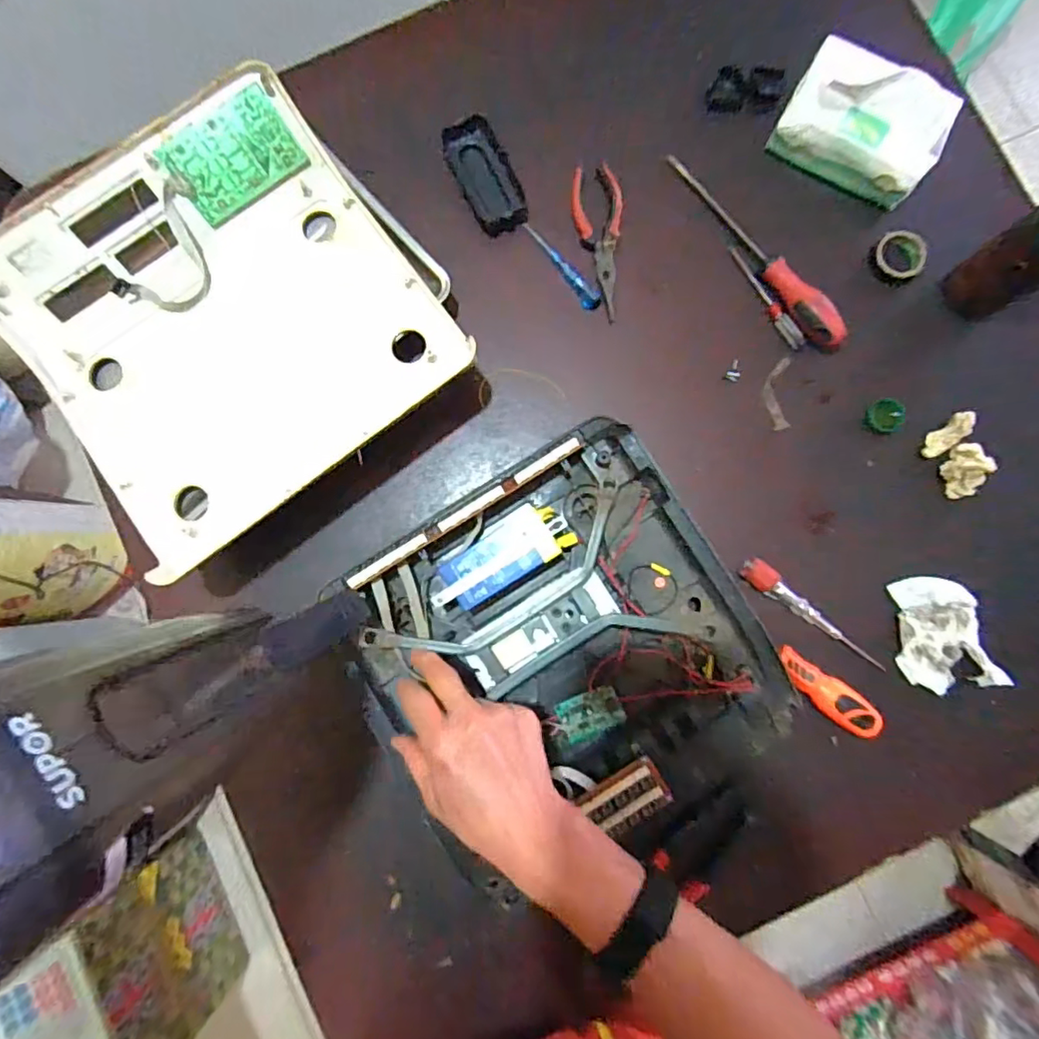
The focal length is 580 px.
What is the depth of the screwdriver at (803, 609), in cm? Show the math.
Edges: (739, 570), (884, 666)
Physical size parallel to the image plane ≈ 16.0 cm
Size in pixels = √((884 - 739)² + (666 - 570)²) = 174 px
Depth = focal length · physical size / size in pixels = 580 · 16.0 / 174 = 53.3 cm
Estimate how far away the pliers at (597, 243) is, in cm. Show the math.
Edges: (607, 165), (607, 319)
Physical size parallel to the image plane ≈ 15.3 cm
Size in pixels = 319 - 165 = 154 px
Depth = focal length · physical size / size in pixels = 580 · 15.3 / 154 = 57.6 cm
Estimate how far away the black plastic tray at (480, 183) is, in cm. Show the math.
Edges: (456, 123), (513, 230)
Physical size parallel to the image plane ≈ 12.3 cm
Size in pixels = √((513 - 456)² + (230 - 123)²) = 121 px
Depth = focal length · physical size / size in pixels = 580 · 12.3 / 121 = 59.0 cm
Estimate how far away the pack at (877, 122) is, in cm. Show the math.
Edges: (795, 88), (939, 160)
Physical size parallel to the image plane ≈ 15.3 cm
Size in pixels = √((939 - 795)² + (160 - 88)²) = 161 px
Depth = focal length · physical size / size in pixels = 580 · 15.3 / 161 = 55.1 cm
